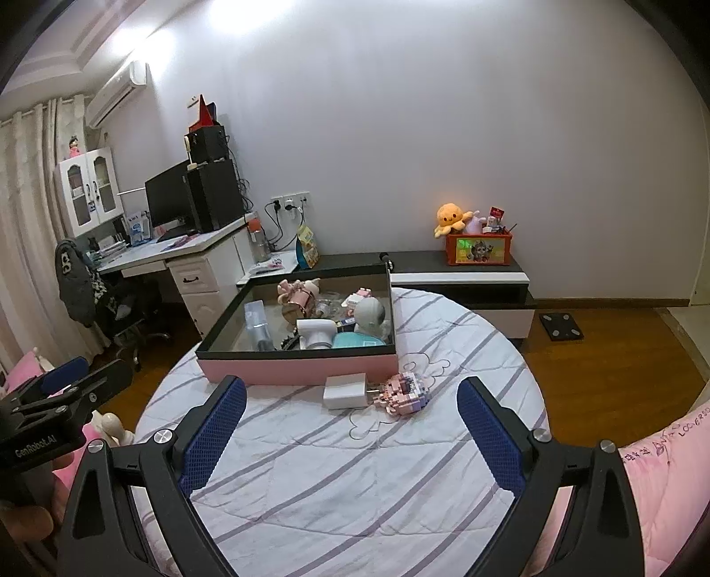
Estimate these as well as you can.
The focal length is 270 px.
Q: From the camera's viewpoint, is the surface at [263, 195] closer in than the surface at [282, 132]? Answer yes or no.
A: No
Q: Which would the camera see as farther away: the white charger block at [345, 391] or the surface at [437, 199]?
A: The surface at [437, 199]
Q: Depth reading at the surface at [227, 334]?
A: 0.43 meters
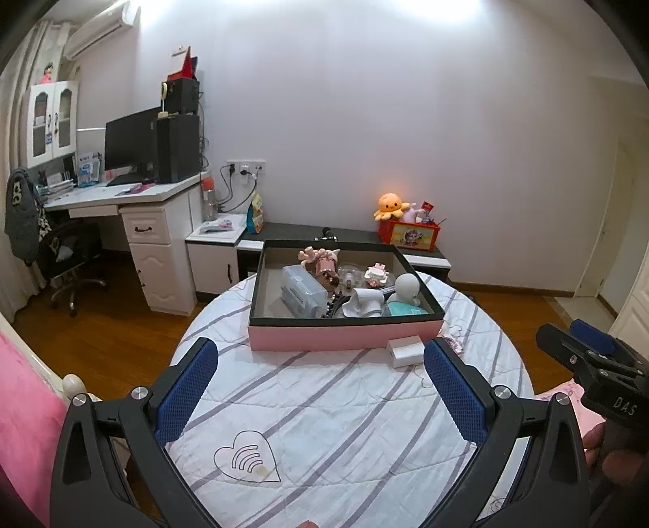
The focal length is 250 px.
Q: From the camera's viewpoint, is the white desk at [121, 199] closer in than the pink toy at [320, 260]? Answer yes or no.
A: No
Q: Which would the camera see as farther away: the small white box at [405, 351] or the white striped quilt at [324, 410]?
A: The small white box
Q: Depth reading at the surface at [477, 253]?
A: 1.64 meters
